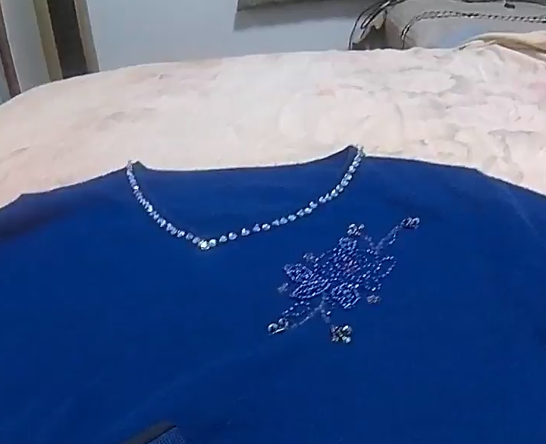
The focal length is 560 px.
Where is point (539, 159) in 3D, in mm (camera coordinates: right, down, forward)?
(206, -54, 408)

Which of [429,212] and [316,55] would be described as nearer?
[429,212]

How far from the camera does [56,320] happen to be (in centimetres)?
32.2

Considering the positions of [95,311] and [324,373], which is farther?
[95,311]

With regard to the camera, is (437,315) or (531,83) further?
(531,83)

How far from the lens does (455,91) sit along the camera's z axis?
22.48 inches

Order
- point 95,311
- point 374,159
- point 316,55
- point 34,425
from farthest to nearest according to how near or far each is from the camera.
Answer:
point 316,55 → point 374,159 → point 95,311 → point 34,425

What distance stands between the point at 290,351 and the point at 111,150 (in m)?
0.35

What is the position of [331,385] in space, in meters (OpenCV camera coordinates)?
(0.025, 0.073, 0.245)

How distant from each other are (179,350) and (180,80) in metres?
0.54

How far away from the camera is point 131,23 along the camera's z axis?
5.023ft

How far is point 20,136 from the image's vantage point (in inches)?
25.97

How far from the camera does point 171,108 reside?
2.087 feet

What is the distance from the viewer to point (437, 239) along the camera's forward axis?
0.33 meters

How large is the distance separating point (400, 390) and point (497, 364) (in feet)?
0.16

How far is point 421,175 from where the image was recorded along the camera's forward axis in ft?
1.29

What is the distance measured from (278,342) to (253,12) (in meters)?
1.40

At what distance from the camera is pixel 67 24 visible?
129.3 centimetres

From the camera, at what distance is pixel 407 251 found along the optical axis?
1.069 ft

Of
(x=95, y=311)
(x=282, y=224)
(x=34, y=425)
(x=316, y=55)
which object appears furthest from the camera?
(x=316, y=55)

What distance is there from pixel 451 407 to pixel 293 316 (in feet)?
0.33

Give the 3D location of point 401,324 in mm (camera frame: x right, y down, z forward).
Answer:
(64, 51, 273)

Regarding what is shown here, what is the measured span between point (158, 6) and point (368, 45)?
0.60 metres
